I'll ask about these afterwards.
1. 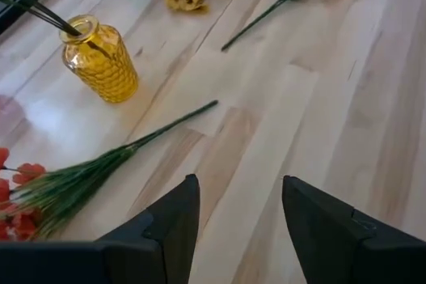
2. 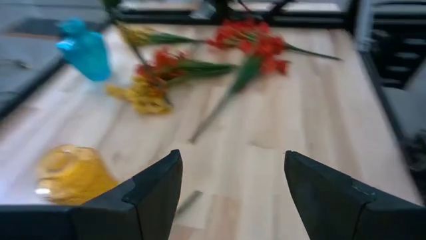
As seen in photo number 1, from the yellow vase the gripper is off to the right.
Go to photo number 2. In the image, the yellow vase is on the left.
